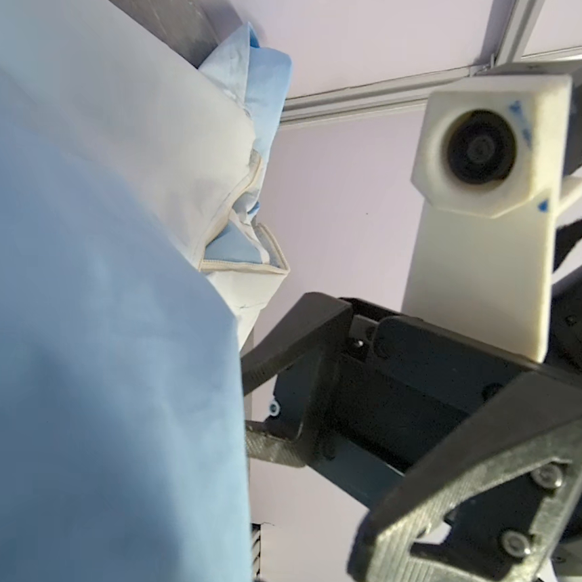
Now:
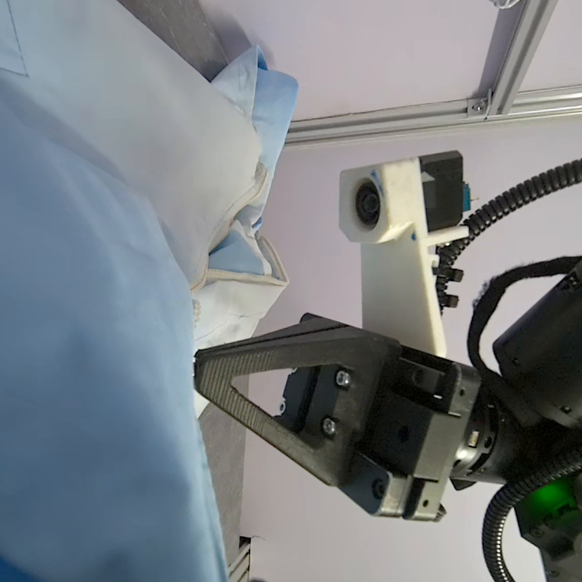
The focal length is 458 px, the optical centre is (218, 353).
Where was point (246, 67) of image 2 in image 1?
[238, 48]
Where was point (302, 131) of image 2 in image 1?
[297, 109]
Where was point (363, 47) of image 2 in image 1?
[358, 18]
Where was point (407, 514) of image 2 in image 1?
moved
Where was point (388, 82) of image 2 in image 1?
[385, 54]
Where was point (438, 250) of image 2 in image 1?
moved
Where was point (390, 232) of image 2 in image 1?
moved
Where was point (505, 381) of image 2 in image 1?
moved
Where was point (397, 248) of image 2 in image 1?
moved
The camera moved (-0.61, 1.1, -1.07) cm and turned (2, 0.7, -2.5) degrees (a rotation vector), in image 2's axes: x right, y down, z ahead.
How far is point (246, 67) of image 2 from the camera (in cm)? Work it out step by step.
Match in image 1: (238, 48)
Lens distortion: small, but non-square pixels can throw off triangulation
Depth ≈ 54.9 cm
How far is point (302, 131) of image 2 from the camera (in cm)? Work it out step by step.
Match in image 1: (297, 109)
Lens distortion: small, but non-square pixels can throw off triangulation
Depth ≈ 85.7 cm
